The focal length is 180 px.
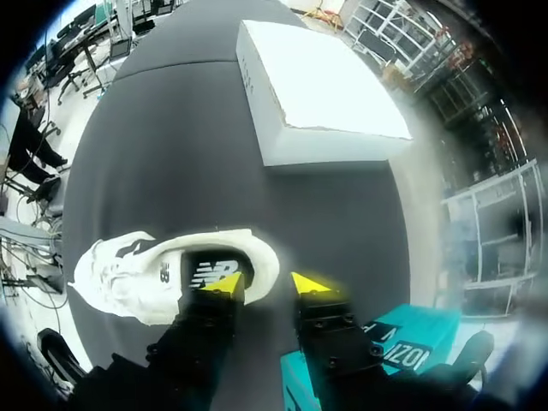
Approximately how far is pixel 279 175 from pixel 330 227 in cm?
11.5

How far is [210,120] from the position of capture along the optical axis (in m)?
0.27

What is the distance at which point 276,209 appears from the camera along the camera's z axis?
0.856 feet

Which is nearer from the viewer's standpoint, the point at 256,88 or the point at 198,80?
the point at 256,88

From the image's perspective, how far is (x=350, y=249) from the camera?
27.2cm

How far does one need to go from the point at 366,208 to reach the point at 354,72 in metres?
0.29

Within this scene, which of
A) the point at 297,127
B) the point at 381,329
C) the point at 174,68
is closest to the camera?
the point at 297,127

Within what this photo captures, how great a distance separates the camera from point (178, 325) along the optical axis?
0.07m

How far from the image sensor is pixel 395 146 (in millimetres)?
273

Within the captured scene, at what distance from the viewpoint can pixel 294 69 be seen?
0.21 meters

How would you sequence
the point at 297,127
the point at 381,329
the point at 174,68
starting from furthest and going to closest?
1. the point at 174,68
2. the point at 381,329
3. the point at 297,127

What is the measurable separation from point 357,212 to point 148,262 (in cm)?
31.1

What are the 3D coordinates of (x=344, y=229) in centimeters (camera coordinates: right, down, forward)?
(12.5, 3.5, 27.7)

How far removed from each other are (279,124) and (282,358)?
0.32 metres

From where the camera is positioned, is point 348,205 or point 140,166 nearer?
point 140,166

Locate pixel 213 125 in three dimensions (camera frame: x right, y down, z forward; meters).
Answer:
(-0.092, -0.139, 0.273)

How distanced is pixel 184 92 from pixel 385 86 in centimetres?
314.6

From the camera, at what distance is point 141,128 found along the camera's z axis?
24.5 centimetres

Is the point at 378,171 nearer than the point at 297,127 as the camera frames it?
No

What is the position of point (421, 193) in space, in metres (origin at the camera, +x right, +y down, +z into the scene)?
(1.732, -0.158, 1.493)

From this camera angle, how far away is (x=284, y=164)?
0.921 ft

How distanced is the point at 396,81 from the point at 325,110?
3.15 meters

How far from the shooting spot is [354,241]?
277 mm
